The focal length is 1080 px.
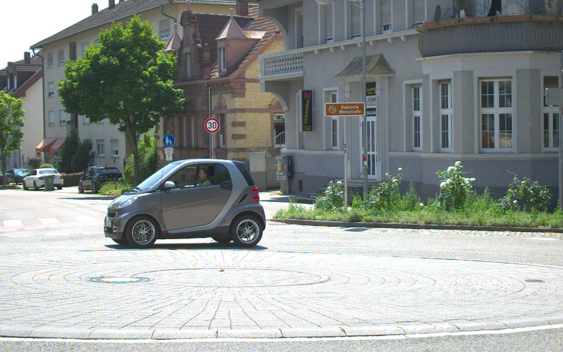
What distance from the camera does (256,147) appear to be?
52095 mm

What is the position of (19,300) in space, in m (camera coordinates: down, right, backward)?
(1.22, -2.60, -10.67)

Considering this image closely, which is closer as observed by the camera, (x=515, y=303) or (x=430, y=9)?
(x=515, y=303)

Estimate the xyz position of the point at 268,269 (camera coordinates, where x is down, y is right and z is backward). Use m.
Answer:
(1.24, -0.17, -14.48)

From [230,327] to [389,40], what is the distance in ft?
95.3

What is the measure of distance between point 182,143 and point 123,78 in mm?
5903

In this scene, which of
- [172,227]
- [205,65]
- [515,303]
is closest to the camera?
[515,303]

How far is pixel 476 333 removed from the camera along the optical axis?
860 centimetres

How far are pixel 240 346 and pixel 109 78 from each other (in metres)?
47.0

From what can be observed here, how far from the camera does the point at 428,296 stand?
11.4 metres

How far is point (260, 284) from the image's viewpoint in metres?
12.3

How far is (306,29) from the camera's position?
44978 millimetres

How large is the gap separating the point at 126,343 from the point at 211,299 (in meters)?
2.89

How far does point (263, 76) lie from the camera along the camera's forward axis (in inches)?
2049

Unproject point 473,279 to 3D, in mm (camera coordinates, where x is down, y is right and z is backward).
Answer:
(1295, 2411, -13502)

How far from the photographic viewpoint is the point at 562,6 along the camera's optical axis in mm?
31709

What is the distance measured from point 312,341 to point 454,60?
25063 mm

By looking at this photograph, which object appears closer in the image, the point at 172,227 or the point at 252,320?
the point at 252,320

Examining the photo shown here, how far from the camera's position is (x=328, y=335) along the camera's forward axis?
827 cm

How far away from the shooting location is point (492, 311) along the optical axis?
1005 cm

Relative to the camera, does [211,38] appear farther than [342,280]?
Yes

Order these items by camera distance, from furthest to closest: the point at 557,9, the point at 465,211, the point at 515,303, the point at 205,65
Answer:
1. the point at 205,65
2. the point at 557,9
3. the point at 465,211
4. the point at 515,303

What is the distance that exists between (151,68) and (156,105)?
198 centimetres
